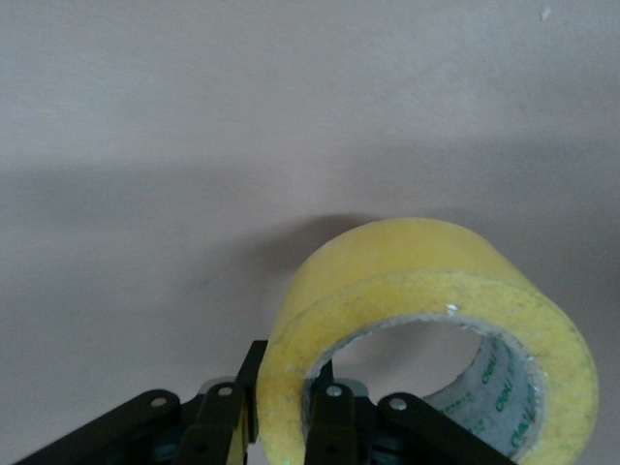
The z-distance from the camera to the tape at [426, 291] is 4.1 inches.
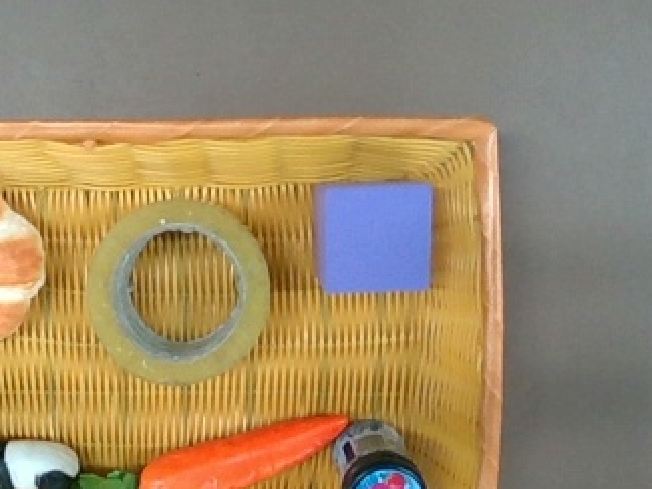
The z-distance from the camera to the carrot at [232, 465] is 19.3 inches.
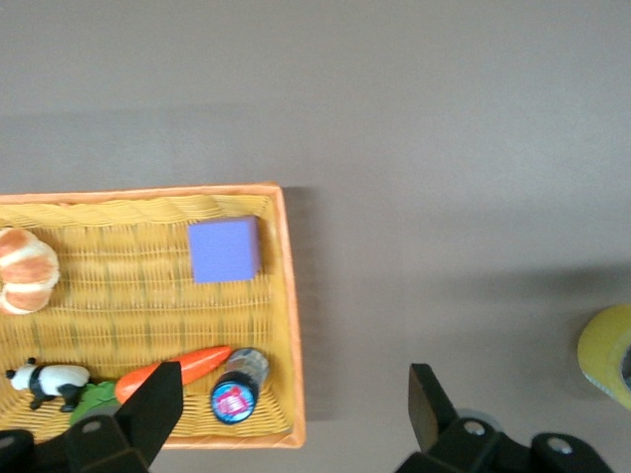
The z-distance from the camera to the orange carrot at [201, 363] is 17.4 inches.
